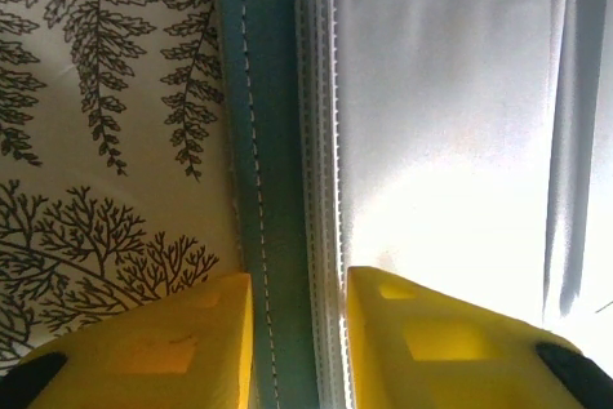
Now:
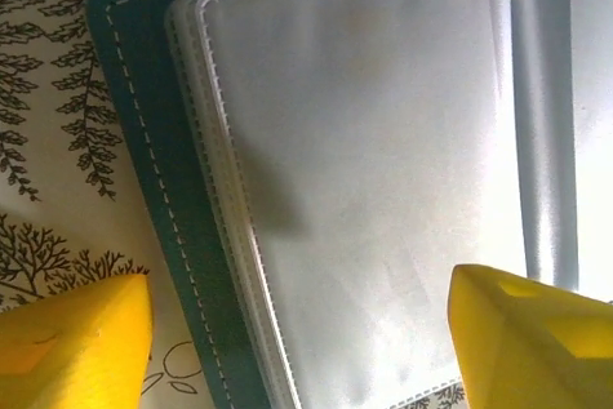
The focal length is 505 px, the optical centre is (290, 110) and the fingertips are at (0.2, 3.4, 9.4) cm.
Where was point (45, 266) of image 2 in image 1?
[119, 248]
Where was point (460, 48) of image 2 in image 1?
[525, 62]
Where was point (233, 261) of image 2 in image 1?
[313, 253]
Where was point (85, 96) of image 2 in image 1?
[190, 68]
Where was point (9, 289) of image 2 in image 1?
[77, 271]
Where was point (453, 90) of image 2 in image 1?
[515, 100]
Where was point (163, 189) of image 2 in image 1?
[257, 171]
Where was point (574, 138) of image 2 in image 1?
[591, 157]
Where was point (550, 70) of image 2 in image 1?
[580, 93]
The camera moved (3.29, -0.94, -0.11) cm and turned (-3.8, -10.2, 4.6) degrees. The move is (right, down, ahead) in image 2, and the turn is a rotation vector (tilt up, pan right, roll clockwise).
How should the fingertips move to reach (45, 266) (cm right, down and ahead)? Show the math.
Match in image 1: (119, 248)
Lens distortion: small
With the camera's turn undone = (119, 248) rotated by (3.8, 10.2, -4.6) degrees = (226, 217)
Disparity in x = 226 - 45 = 181 px
Pixels from centre = 226 - 290 = -64 px
Depth = (focal length * move right - pixels from centre * move ahead) / disparity = (505 * 3.29 - (-64) * (-0.11)) / 181 = (1661.45 - 7.04) / 181 = 1654.41 / 181 = 9.1 cm
Right of the camera = (x - centre x) * depth / focal length = (45 - 290) * 9.1 / 505 = -4.4 cm
Down from the camera = (y - centre y) * depth / focal length = (266 - 110) * 9.1 / 505 = 2.8 cm
Offset = (right, down, depth) - fingertips = (-4.4, 2.8, 9.1) - (0.2, 3.4, 9.4) = (-4.6, -0.6, -0.3) cm
Between the fingers? maybe
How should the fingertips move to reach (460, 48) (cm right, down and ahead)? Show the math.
Match in image 1: (525, 62)
Lens distortion: small
With the camera's turn undone = (525, 62) rotated by (3.8, 10.2, -4.6) degrees = (642, -4)
Disparity in x = 642 - 460 = 182 px
Pixels from centre = 642 - 290 = 352 px
Depth = (focal length * move right - pixels from centre * move ahead) / disparity = (505 * 3.29 - 352 * (-0.11)) / 182 = (1661.45 - (-38.72)) / 182 = 1700.17 / 182 = 9.3 cm
Right of the camera = (x - centre x) * depth / focal length = (460 - 290) * 9.3 / 505 = 3.1 cm
Down from the camera = (y - centre y) * depth / focal length = (48 - 110) * 9.3 / 505 = -1.1 cm
Offset = (right, down, depth) - fingertips = (3.1, -1.1, 9.3) - (0.2, 3.4, 9.4) = (2.9, -4.5, -0.1) cm
Between the fingers? no
